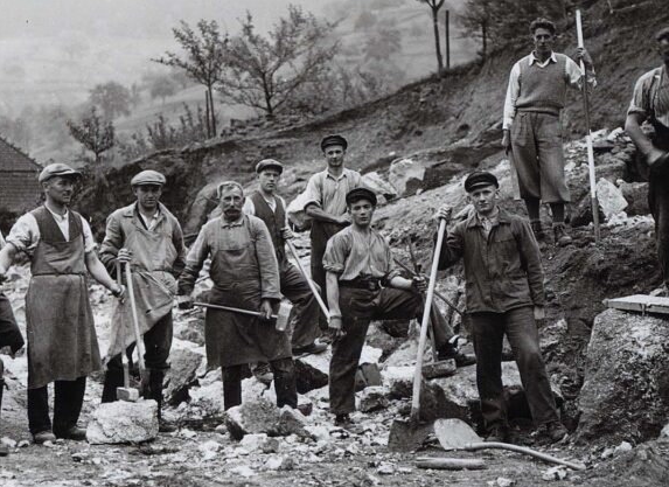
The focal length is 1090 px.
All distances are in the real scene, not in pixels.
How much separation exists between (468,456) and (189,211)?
14.7m

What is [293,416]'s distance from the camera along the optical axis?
7.85m

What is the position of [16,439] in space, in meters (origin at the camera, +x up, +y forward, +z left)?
(-1.47, 8.10, 2.38)

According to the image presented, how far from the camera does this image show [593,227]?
1018 cm

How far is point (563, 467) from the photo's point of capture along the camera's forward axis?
6.39 metres

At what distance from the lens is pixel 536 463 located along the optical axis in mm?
6677

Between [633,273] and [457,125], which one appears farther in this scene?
[457,125]

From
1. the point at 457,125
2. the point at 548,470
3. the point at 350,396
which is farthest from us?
the point at 457,125

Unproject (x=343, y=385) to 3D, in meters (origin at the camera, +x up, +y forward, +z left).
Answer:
(-1.08, 8.24, -0.07)

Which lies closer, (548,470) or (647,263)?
(548,470)

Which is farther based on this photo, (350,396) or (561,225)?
(561,225)

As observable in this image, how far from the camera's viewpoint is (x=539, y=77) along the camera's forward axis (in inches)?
379

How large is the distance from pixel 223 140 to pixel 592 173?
43.3 ft

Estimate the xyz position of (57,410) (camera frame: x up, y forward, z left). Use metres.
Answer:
(-1.26, 8.16, 2.08)

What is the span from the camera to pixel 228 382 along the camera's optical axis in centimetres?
866

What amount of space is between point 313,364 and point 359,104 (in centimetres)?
1296

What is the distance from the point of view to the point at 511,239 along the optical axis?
7436 millimetres

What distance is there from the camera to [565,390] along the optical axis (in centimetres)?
819

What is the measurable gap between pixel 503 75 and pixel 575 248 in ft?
34.6

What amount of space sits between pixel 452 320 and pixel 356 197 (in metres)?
2.37

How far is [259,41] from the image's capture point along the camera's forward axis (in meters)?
29.8

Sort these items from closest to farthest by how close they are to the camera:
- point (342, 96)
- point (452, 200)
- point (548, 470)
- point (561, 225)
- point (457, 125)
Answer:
point (548, 470), point (561, 225), point (452, 200), point (457, 125), point (342, 96)

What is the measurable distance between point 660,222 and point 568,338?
162 cm
